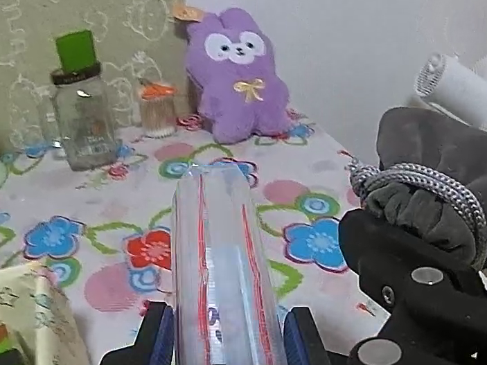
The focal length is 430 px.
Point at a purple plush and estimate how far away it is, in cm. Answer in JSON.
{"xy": [237, 82], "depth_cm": 58.8}
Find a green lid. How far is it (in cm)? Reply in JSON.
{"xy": [75, 52], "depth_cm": 50.0}
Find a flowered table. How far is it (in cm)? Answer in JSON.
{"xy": [111, 234], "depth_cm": 44.3}
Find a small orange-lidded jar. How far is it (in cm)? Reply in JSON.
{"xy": [156, 109], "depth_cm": 62.0}
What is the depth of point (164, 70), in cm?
67.9
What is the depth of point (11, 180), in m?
0.576
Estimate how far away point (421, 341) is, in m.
0.072
